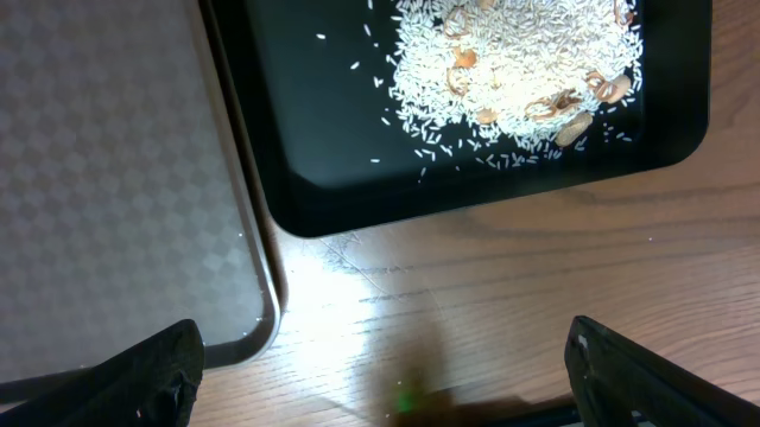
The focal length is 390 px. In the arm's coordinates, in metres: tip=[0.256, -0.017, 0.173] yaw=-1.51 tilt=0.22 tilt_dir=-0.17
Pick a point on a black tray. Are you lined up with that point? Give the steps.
Black tray: pixel (310, 104)
Spot straight below the gripper: (365, 206)
Error right in the picture ≈ -0.036 m
Error up in the picture ≈ 0.068 m
Picture right, in the arm's axes = (cos(yaw), sin(yaw)) = (cos(-1.51), sin(-1.51)) = (0.061, -0.998)
Picture up, in the arm's axes = (-sin(yaw), cos(yaw)) = (0.998, 0.061)
Move = error right · picture right + error up · picture up = -0.036 · (0.061, -0.998) + 0.068 · (0.998, 0.061) = (0.066, 0.040) m
Target = tip + move = (0.256, -0.017) + (0.066, 0.040) = (0.322, 0.023) m
Length of the move = √(0.066² + 0.040²) = 0.077 m
Lined up (within 0.02 m)? 0.077 ≥ 0.02, so no
